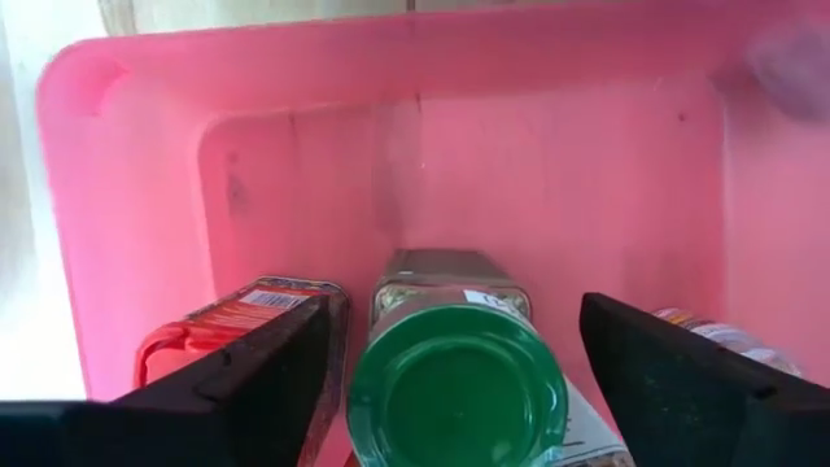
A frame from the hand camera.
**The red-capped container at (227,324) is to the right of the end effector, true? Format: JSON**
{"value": false}

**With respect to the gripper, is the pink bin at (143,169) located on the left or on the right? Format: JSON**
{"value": "left"}

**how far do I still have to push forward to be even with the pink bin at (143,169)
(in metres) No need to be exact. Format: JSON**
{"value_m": 0.06}

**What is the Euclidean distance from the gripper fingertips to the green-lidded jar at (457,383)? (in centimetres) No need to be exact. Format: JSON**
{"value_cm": 3}

